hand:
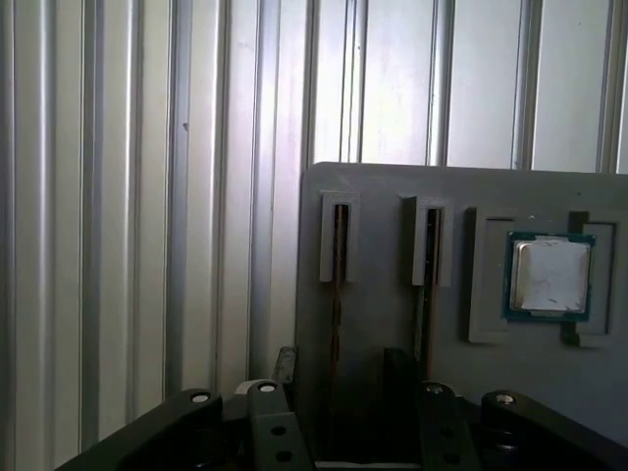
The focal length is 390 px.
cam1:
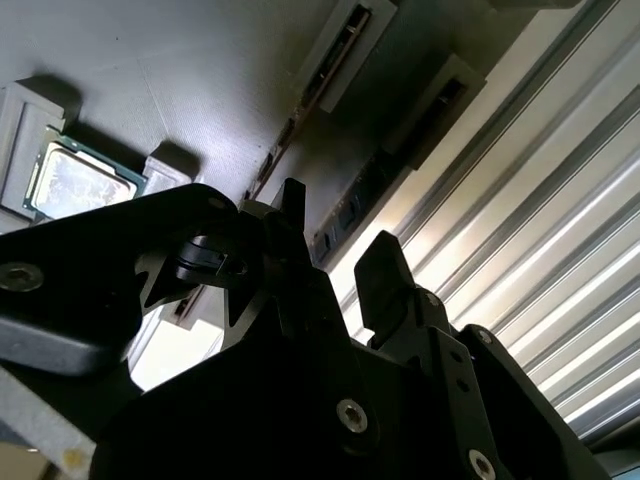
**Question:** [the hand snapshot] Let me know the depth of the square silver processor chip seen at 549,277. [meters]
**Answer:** about 0.160 metres

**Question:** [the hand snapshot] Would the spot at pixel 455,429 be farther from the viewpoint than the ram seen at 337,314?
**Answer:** no

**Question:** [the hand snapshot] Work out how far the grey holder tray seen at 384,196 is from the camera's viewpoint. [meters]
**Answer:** about 0.170 metres

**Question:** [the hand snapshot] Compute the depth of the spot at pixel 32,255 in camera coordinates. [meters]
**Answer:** about 0.181 metres

